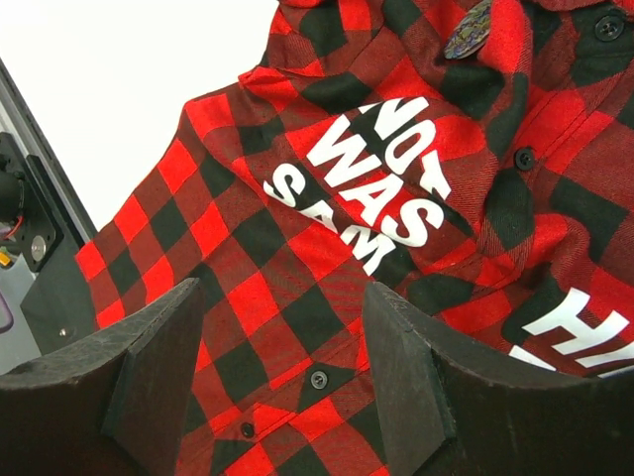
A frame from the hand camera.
(1) Along the line the hand is pointing, how far ahead of the fingertips does the button at (x=609, y=27) lie (cm)? Round it. Answer in a sentence.
Solution: The forward offset of the button at (x=609, y=27) from the gripper's fingertips along the gripper's pointing direction is 14cm.
(2) fingertips—the pin distance (cm)? Round it. Answer in a sentence.
Solution: The pin is located 20cm from the end effector's fingertips.
(3) Sideways, where's the button at (x=609, y=27) compared to the fingertips (cm)? Round it. Answer in a sentence.
Solution: The side offset from the fingertips to the button at (x=609, y=27) works out to 17cm right.
